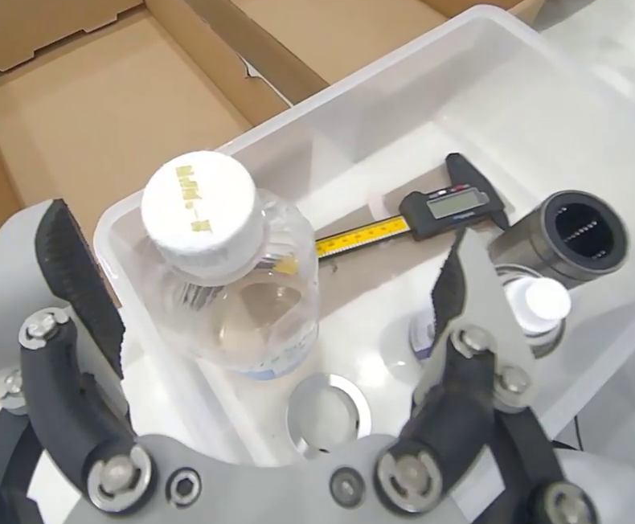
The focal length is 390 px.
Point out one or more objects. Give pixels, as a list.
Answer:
- clear bottle [232,308]

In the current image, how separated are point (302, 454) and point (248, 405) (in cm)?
4.3

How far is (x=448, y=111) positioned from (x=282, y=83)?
0.485 feet

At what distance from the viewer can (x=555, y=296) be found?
6.32 inches

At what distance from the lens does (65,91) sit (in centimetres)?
33.1

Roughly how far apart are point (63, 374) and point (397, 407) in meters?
0.216

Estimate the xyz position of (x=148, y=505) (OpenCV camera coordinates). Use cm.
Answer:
(-2.5, 3.6, 5.8)

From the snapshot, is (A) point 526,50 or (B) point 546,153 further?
(B) point 546,153

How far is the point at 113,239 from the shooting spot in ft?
0.600

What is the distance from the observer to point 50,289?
0.085m

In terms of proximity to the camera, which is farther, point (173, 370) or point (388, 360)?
point (388, 360)

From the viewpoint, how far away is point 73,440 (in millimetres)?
67

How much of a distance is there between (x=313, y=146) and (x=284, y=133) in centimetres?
3.8

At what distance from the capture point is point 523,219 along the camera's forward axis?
0.809 ft

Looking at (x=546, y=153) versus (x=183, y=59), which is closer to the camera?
(x=546, y=153)

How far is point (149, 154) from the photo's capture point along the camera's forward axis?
0.310m

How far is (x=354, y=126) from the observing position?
0.860ft

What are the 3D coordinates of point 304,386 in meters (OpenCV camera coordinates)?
(-0.009, 0.078, 0.251)
